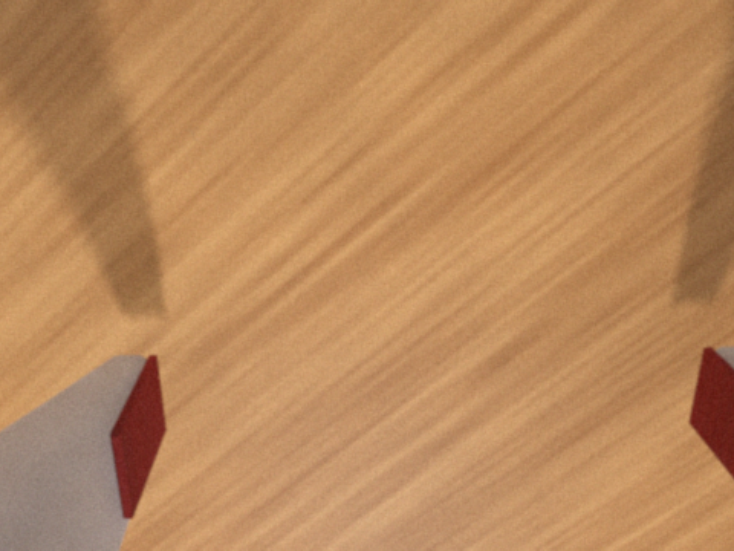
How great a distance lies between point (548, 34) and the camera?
4.97 inches

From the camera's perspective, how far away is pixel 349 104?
12.9cm

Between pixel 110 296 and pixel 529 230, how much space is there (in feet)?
0.273

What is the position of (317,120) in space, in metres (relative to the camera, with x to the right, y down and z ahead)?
(-0.009, -0.028, 0.130)

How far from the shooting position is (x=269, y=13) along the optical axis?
0.123 meters

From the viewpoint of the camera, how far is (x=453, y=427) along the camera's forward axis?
0.156 metres

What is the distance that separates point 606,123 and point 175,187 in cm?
8.0

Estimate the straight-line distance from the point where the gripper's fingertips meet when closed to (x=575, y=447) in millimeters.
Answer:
45

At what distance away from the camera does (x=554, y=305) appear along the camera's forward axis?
14.6 centimetres

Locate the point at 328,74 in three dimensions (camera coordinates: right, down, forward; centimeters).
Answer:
(-0.7, -3.6, 12.7)

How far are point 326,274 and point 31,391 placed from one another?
2.65 inches

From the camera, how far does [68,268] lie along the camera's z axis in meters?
0.138

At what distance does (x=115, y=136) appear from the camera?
0.129 metres

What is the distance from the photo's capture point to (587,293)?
5.72 inches

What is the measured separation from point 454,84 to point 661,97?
3.7cm

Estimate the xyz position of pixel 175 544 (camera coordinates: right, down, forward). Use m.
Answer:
(-0.044, 0.062, 0.165)

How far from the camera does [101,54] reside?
0.124 meters

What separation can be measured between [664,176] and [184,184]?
0.090m

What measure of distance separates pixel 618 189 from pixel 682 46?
0.027 meters
